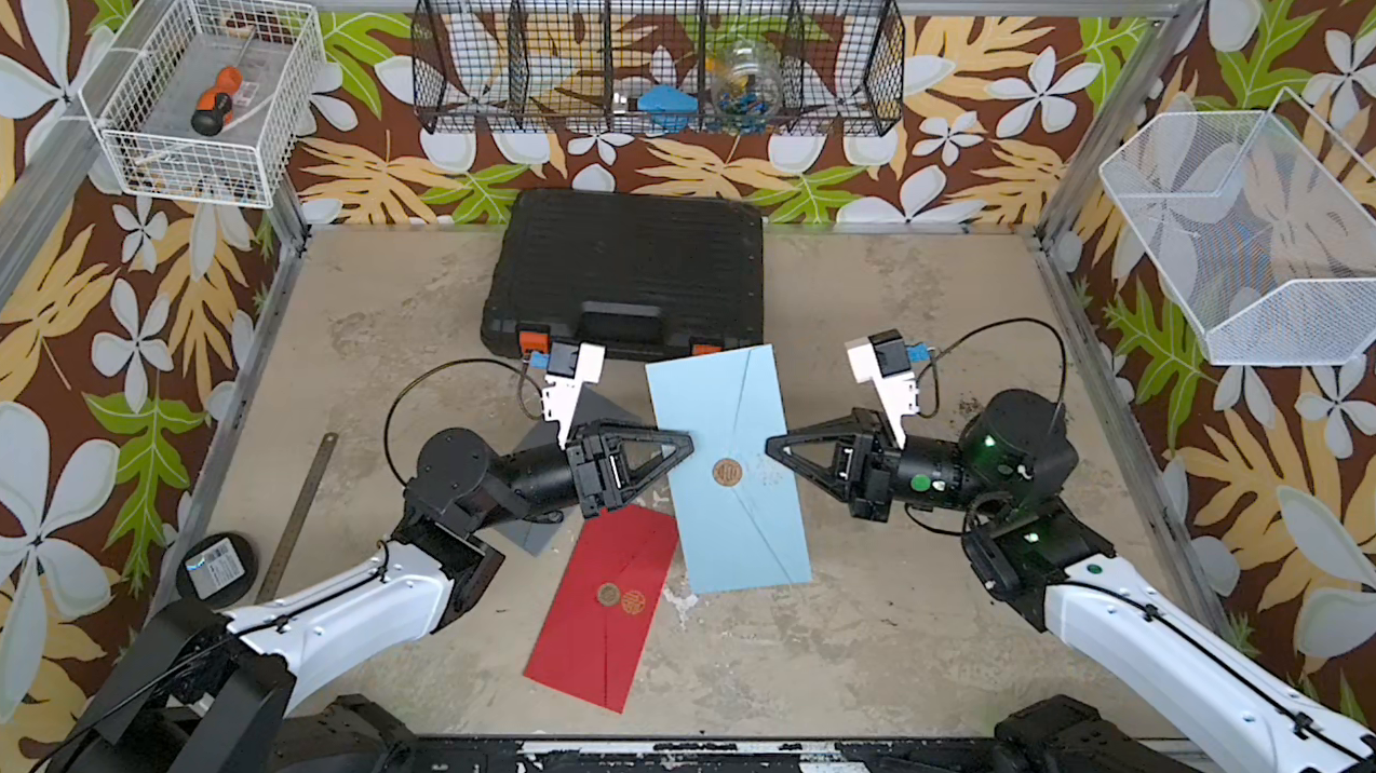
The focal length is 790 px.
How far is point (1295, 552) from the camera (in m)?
0.805
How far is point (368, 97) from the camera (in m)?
1.086
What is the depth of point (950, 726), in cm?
80.0
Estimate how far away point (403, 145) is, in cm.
115.5
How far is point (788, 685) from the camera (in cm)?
82.7
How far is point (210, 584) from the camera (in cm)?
87.0
